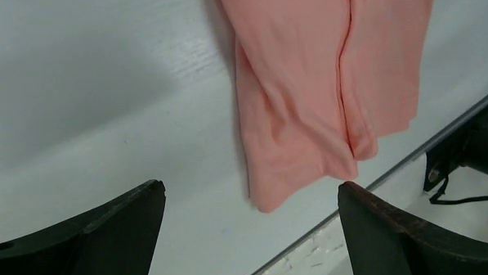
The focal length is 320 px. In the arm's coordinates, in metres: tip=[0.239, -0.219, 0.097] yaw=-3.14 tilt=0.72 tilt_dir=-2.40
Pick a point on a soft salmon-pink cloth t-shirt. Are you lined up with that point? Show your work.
Soft salmon-pink cloth t-shirt: pixel (329, 20)
Going straight down, the gripper lands at: (185, 127)
Error right in the picture ~ 0.114 m
Error up in the picture ~ 0.064 m
Picture right, in the arm's axes = (cos(yaw), sin(yaw)) = (cos(-3.14), sin(-3.14)) = (-1.000, -0.002)
Picture up, in the arm's axes = (-sin(yaw), cos(yaw)) = (0.002, -1.000)
Move = error right * picture right + error up * picture up = 0.114 * (-1.000, -0.002) + 0.064 * (0.002, -1.000) = (-0.114, -0.064) m
New position = tip + move = (0.239, -0.219) + (-0.114, -0.064) = (0.125, -0.283) m
Distance to move = sqrt((-0.114)**2 + (-0.064)**2) = 0.131 m
Lined up (within 0.02 m)? 0.131 >= 0.02, so no
